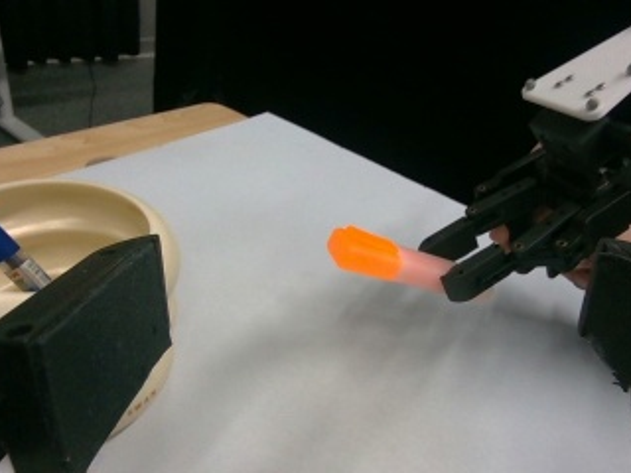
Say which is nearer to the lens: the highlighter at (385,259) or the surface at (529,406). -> highlighter at (385,259)
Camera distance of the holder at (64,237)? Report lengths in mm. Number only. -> 233
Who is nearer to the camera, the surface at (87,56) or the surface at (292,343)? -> surface at (292,343)
